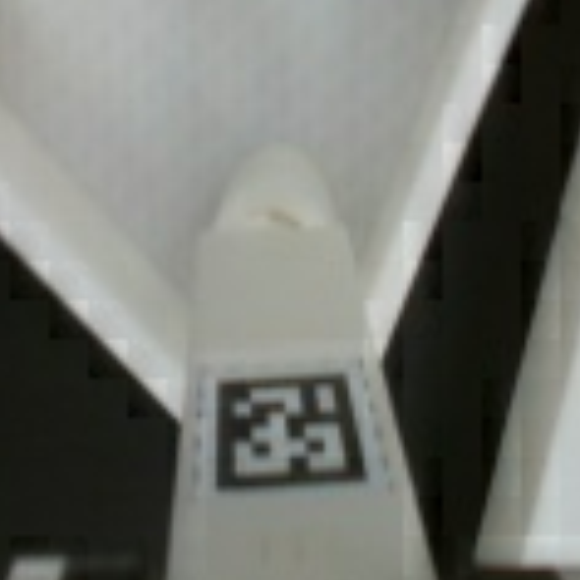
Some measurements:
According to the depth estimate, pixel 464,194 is 199mm from the camera.
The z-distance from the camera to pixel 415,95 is 190mm.
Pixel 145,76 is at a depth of 195mm.
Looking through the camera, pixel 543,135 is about 195mm away.
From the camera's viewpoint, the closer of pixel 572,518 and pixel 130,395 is pixel 572,518.
